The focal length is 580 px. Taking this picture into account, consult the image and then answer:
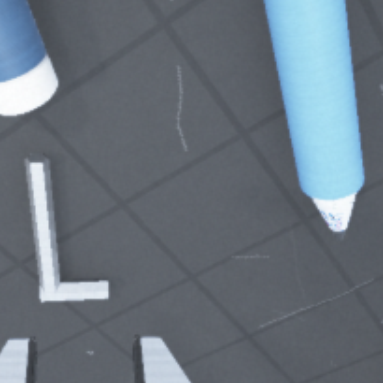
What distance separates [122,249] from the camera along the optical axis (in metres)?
0.197

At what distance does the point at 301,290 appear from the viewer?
0.739 feet

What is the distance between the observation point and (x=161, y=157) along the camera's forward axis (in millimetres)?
176

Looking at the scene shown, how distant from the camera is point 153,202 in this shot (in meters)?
0.186

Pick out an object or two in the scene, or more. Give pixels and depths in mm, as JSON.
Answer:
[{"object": "hex key", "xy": [47, 240], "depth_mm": 180}]

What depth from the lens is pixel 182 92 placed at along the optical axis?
0.534 feet

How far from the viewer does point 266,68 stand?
0.163 m

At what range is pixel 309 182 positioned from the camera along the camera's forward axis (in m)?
0.174
